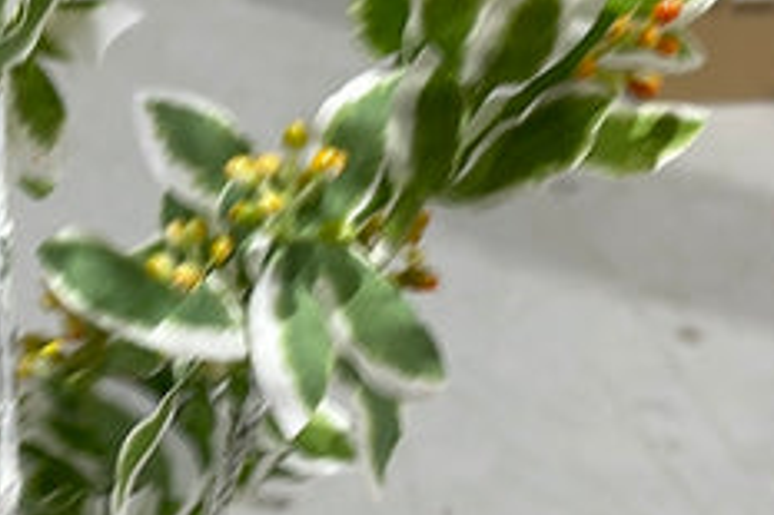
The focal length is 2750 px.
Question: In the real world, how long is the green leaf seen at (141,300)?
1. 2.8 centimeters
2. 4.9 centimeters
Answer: 2

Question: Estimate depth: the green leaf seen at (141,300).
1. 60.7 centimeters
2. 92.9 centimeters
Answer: 1

